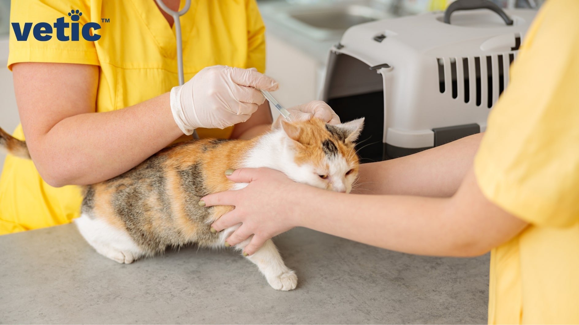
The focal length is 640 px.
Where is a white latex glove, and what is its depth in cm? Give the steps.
Pixel: (218, 97)
Edges: (172, 111), (275, 80)
Span in pixels = √((275 − 172)² + (111 − 80)²) = 108 px
Physical span ≈ 14.2 cm
Distance from the camera = focal length × physical span / span in pixels = 640 × 14.2 / 108 = 84.1 cm
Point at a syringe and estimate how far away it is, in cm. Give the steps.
Pixel: (277, 105)
Edges: (261, 89), (292, 121)
Span in pixels = √((292 − 261)² + (121 − 89)²) = 45 px
Physical span ≈ 6.3 cm
Distance from the camera = focal length × physical span / span in pixels = 640 × 6.3 / 45 = 89.6 cm
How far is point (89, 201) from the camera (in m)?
0.954
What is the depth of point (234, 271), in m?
0.901
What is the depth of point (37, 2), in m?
0.844
